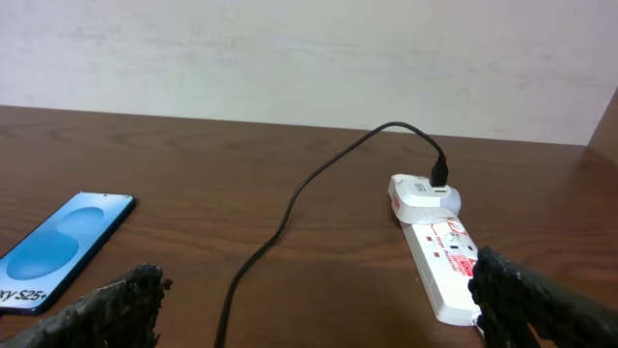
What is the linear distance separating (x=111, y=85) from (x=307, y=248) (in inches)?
20.27

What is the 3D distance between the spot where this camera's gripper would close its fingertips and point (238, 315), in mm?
197

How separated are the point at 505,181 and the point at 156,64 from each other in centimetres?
62.6

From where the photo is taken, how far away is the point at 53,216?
338 millimetres

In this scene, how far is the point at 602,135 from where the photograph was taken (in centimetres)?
60.1

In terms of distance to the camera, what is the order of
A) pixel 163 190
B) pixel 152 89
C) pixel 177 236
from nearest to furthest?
pixel 177 236 → pixel 163 190 → pixel 152 89

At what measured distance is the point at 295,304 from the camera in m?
0.276

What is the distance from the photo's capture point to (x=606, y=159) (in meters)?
0.577

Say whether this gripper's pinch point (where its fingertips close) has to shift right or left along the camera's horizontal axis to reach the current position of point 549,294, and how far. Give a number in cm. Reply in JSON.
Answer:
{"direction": "right", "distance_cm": 5.3}

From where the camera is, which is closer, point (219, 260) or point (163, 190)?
point (219, 260)

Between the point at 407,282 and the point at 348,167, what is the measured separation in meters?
0.218

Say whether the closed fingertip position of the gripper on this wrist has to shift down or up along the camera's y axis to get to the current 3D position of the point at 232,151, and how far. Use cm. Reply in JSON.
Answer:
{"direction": "up", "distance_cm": 6.9}

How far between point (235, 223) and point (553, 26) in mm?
607

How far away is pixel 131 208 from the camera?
0.365m

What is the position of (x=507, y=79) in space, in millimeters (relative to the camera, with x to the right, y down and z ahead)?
(368, -170, 569)

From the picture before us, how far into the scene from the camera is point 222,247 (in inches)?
12.83

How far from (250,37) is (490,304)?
1.802 ft

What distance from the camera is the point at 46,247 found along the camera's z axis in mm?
300

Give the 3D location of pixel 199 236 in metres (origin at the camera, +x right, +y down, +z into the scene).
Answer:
(-0.116, 0.069, 0.339)

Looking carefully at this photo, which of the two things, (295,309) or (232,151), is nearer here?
(295,309)

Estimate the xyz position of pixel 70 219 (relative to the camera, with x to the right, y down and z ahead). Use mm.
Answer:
(-255, 51, 334)

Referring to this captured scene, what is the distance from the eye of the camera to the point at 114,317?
7.3 cm

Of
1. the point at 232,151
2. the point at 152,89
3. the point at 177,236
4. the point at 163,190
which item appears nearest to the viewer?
the point at 177,236

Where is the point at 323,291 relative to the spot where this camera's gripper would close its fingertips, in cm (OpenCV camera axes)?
(1.7, 7.5, 19.4)

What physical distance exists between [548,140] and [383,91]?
36.0 centimetres

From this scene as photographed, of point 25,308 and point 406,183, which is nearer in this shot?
point 25,308

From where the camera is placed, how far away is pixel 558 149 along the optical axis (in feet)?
1.973
